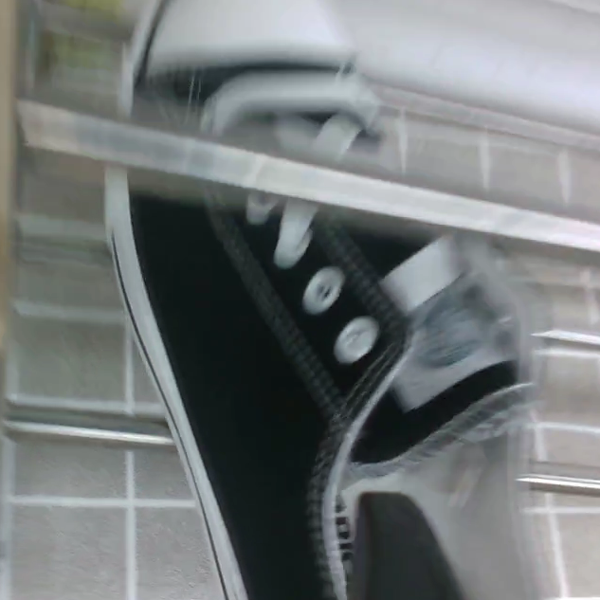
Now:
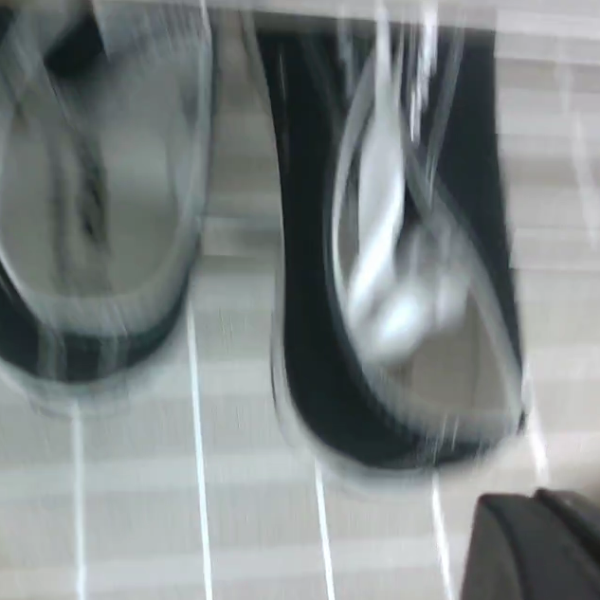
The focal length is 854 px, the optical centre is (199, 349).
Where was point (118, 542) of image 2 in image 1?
out of view
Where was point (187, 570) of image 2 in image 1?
out of view
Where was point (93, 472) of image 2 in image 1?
out of view
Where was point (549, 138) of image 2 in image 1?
[581, 378]
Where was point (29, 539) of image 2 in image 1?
out of view
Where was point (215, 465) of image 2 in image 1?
out of view
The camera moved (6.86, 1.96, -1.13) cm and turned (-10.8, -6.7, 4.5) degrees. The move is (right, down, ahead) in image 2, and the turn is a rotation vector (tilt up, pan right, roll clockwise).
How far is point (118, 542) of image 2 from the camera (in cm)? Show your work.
In image 1: out of view, so can't triangulate
Depth ≈ 32.6 cm
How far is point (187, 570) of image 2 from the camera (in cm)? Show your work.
In image 1: out of view, so can't triangulate
Depth ≈ 32.8 cm
